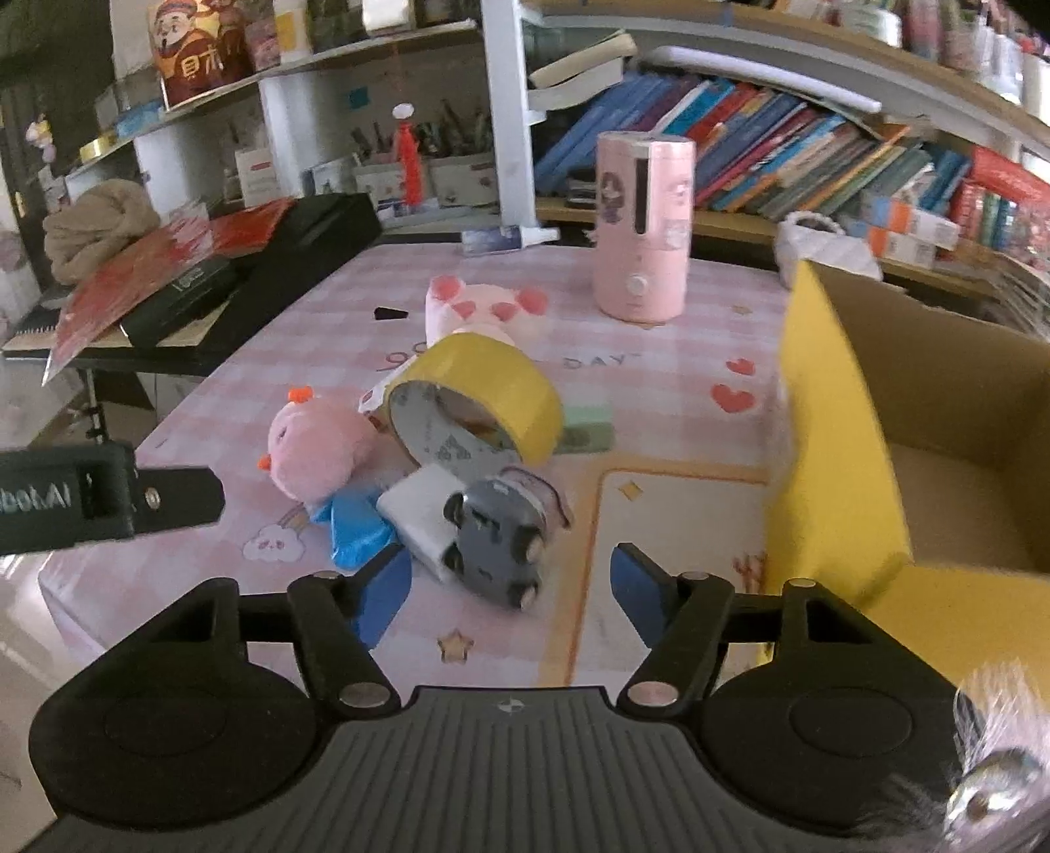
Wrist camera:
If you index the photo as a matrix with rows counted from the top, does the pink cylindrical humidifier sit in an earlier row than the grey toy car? yes
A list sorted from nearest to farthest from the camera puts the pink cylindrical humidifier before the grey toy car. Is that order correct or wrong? wrong
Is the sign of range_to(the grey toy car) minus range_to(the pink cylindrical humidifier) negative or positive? negative
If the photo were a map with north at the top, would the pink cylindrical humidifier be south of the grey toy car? no
